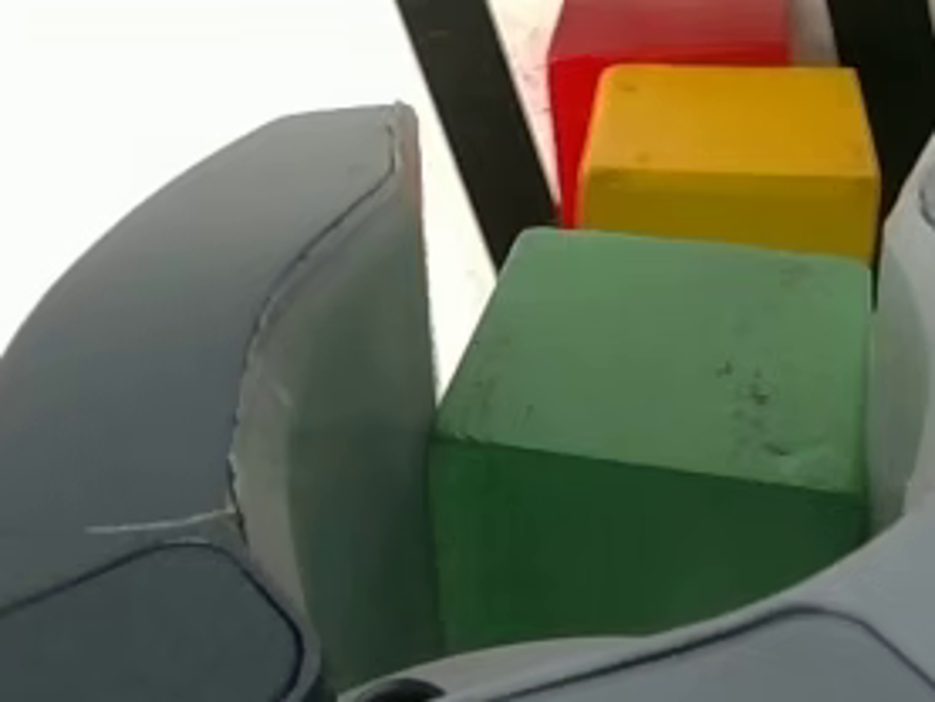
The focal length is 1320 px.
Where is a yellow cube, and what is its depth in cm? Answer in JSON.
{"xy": [751, 183], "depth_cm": 17.5}
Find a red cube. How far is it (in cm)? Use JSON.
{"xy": [676, 15], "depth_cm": 23.0}
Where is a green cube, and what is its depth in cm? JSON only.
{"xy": [646, 464], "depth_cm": 11.4}
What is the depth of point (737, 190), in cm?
17.6
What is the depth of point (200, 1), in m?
0.27
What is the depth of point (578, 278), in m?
0.14
